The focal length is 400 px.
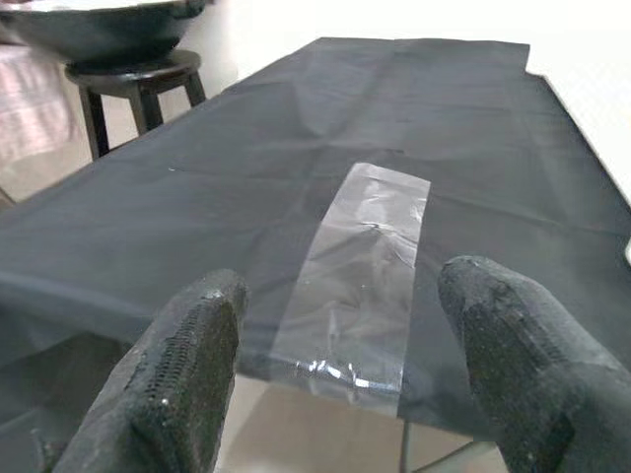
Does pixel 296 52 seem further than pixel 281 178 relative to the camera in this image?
Yes

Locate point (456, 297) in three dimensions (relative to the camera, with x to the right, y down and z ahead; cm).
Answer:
(3.1, 1.4, 9.0)

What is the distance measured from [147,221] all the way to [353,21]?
29.88 inches

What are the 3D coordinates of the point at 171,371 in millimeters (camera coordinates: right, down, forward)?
(-23, 22, 64)

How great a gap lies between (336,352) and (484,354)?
131mm

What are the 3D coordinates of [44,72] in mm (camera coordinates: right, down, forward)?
(-571, -341, 833)

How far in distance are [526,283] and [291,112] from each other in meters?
0.453

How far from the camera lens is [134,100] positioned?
84.6cm

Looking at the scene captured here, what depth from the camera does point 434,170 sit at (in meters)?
0.357

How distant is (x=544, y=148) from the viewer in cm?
39.5

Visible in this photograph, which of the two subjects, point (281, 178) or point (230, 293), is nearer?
point (230, 293)

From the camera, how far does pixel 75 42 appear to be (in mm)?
792

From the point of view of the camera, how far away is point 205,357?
0.231ft

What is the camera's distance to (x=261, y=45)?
3.180 ft

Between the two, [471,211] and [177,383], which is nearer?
[177,383]

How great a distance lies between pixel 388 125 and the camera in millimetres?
452

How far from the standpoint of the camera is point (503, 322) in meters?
0.072

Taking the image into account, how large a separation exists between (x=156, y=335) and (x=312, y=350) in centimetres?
14.3

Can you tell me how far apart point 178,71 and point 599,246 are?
0.844m

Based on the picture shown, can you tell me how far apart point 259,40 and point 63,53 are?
0.418 metres

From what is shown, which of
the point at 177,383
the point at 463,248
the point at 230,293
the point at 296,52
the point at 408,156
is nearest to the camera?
the point at 177,383

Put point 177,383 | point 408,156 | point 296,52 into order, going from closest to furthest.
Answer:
point 177,383 < point 408,156 < point 296,52

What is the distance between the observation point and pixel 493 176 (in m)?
0.349
